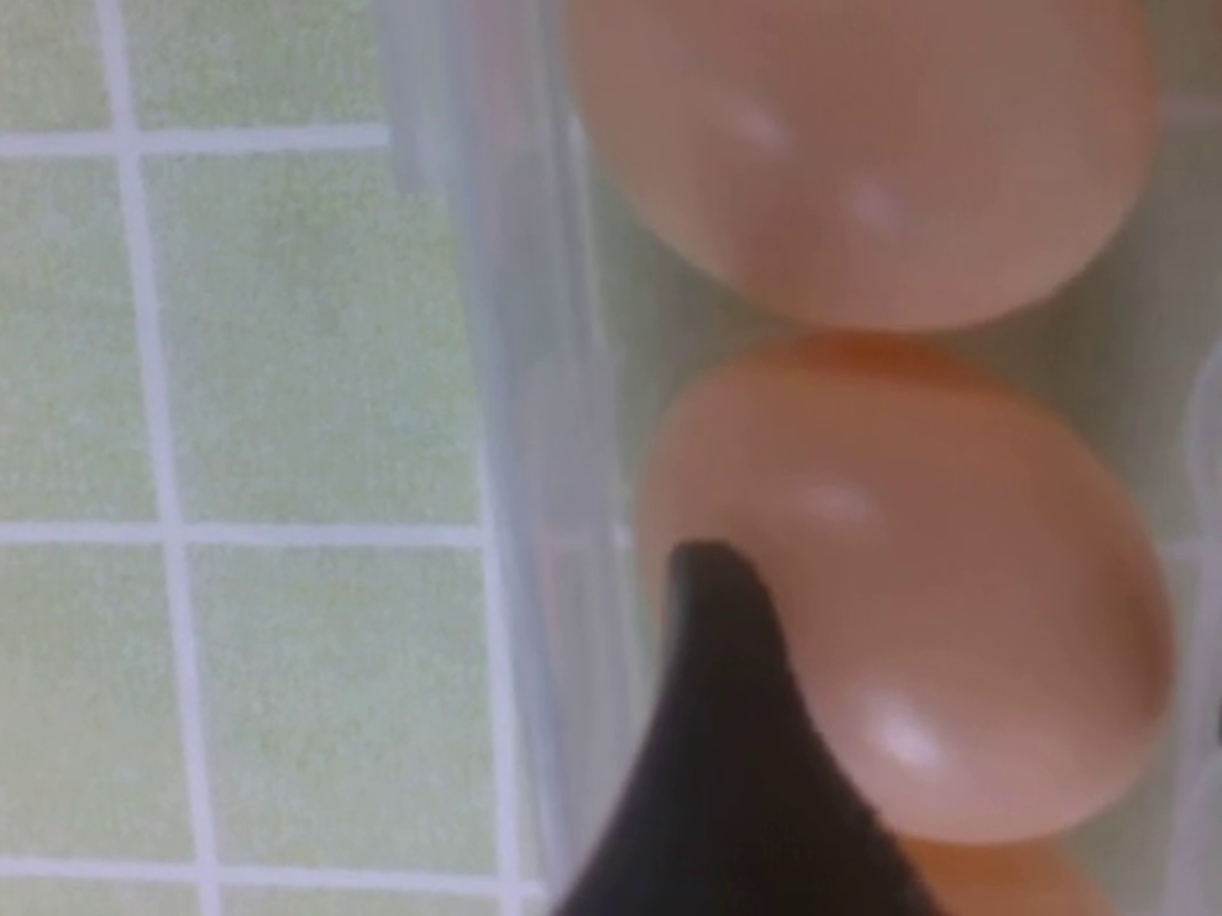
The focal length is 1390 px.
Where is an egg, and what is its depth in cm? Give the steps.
Pixel: (923, 594)
Endpoints: (717, 369), (1134, 778)
Size in the image = √((1134 - 717)² + (778 - 369)²) = 584 px
Actual size ≈ 5.3 cm
Depth = focal length × actual size / size in the image = 1390 × 5.3 / 584 = 12.6 cm
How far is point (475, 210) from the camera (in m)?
0.159
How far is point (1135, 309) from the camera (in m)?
0.151
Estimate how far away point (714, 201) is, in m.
0.123
